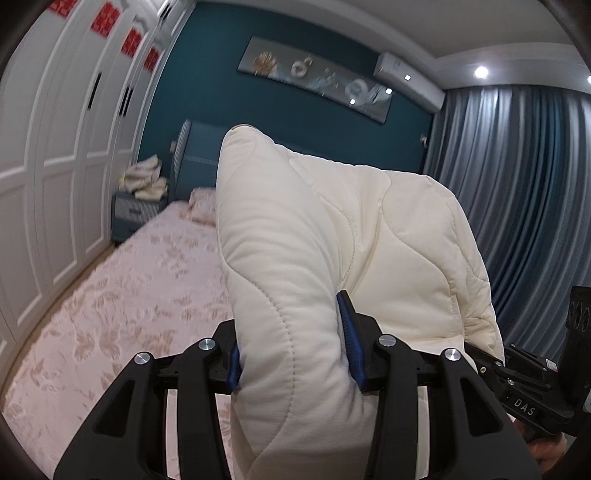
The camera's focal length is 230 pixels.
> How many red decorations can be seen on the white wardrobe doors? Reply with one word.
Four
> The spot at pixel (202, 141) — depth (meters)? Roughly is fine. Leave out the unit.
1.5
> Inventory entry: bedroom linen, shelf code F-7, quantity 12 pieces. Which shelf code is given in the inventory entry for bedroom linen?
The shelf code is F-7.
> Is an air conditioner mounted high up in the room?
Yes, it is.
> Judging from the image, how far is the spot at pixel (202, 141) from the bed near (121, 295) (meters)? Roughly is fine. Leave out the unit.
1.3
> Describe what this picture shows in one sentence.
Black gripper jaws hold a bulky white quilted item in a bedroom with a floral-covered bed, white wardrobes, a teal wall and long curtains.
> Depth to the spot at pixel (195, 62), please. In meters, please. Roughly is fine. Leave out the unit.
1.4
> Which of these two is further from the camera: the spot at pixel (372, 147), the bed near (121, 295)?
spot at pixel (372, 147)
